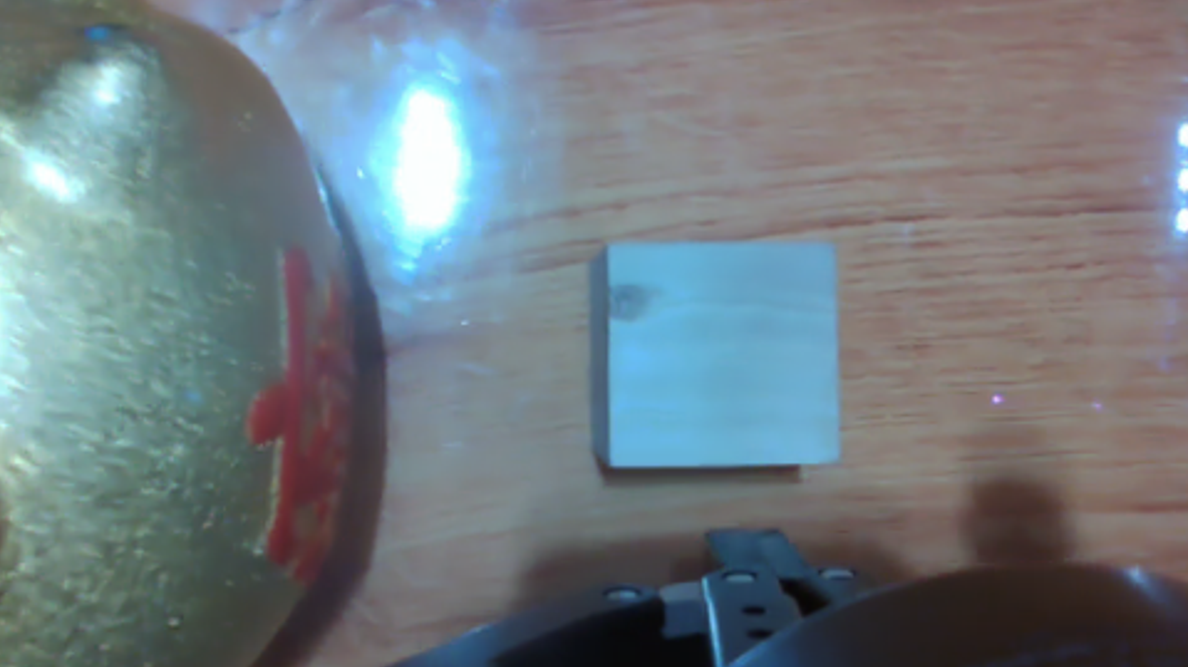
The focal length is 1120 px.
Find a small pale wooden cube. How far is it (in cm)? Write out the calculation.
Location: (722, 353)
Endpoints: (715, 241), (715, 467)
Apparent size = 467 - 241 = 226 px
True size ≈ 4.8 cm
Depth = focal length * true size / apparent size = 1120 * 4.8 / 226 = 23.8 cm
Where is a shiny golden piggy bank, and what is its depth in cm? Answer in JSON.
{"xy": [21, 345], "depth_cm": 16.6}
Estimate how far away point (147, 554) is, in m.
0.175
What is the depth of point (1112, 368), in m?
0.297
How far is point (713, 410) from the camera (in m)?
0.240
